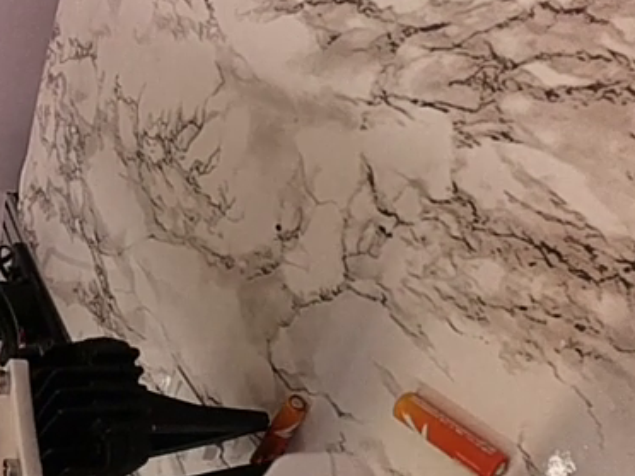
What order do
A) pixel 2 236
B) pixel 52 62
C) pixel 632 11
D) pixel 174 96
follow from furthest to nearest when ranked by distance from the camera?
pixel 2 236
pixel 52 62
pixel 174 96
pixel 632 11

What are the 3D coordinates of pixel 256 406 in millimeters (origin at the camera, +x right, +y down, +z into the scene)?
(-27, 78, 263)

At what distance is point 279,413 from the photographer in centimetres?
24.1

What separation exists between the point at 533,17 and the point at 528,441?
128mm

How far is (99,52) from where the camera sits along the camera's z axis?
1.464 feet

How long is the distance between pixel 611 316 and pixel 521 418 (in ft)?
0.137

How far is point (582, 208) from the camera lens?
15.4 cm

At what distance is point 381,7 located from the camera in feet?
0.702

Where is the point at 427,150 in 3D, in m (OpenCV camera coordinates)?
(0.038, -0.030, 0.197)

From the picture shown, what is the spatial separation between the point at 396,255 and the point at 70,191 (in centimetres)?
37.0

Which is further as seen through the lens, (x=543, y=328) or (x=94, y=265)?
(x=94, y=265)

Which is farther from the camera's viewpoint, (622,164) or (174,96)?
(174,96)

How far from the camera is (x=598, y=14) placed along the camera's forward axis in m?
0.149

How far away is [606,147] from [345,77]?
0.367 feet

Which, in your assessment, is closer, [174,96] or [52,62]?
[174,96]

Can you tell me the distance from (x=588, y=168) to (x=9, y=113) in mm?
671

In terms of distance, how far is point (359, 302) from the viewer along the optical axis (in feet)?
0.715

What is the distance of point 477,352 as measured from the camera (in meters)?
0.178

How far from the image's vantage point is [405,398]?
19.0 cm

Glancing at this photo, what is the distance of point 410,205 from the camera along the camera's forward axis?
202 millimetres

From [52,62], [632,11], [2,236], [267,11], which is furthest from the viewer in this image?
[2,236]

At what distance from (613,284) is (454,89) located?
0.268 feet

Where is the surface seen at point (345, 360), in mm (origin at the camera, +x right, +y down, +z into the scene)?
(11, 47, 221)
